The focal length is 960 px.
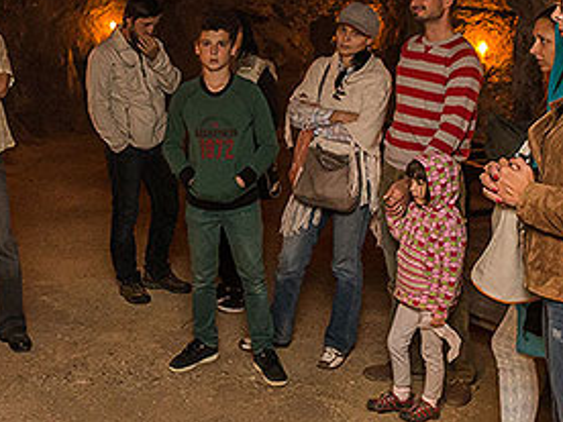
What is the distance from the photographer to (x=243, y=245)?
456 cm

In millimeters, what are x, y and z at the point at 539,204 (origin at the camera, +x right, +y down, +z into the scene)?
(715, -26, 2912)

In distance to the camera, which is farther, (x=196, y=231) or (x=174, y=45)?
(x=174, y=45)

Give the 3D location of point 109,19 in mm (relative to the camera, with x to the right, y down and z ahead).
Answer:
(-2044, -2288, 11147)

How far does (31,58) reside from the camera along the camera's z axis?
1012 centimetres

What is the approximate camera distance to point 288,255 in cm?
483

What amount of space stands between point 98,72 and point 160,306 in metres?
1.39

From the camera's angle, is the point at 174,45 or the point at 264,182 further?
the point at 174,45

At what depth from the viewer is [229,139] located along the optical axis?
445cm

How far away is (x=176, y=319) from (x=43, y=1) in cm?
588

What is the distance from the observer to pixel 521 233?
3.16 metres

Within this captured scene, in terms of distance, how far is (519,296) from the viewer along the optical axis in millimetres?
3204

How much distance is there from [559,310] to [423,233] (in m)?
1.21

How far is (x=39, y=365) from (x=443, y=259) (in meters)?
1.99

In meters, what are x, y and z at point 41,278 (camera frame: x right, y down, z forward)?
(-1.51, 0.43, 5.94)

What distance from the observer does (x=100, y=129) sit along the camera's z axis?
552cm

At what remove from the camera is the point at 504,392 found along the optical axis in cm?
366

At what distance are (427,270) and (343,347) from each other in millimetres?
830

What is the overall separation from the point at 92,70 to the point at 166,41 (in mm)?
5935

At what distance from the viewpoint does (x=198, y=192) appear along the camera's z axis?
4.49 m
